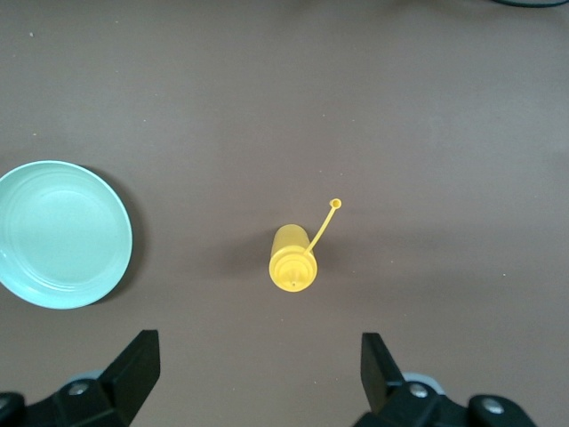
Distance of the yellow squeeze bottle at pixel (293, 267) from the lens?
12.9 in

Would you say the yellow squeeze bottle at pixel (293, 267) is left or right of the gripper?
right

